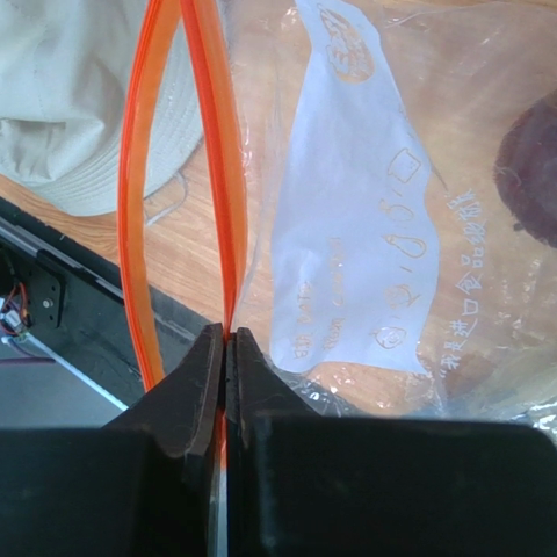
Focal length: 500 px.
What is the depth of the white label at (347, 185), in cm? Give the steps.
Real span ≈ 9.1 cm
Edge pixels: (283, 185), (425, 187)
Apparent span = √((425 - 283)² + (187 - 185)²) = 142 px
Depth = focal length · real span / apparent span = 500 · 9.1 / 142 = 32.0 cm
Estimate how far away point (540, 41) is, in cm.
26.4
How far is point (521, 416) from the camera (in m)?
0.289
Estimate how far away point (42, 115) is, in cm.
35.0
